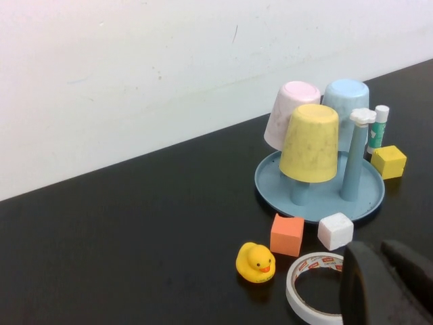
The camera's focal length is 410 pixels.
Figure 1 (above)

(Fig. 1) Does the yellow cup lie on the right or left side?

right

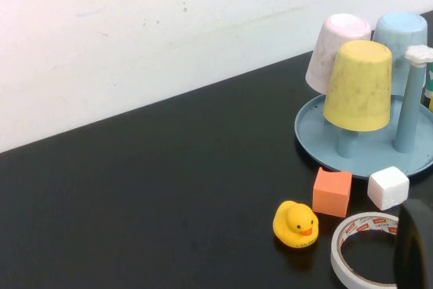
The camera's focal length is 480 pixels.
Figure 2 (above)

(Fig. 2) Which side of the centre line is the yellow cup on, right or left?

right

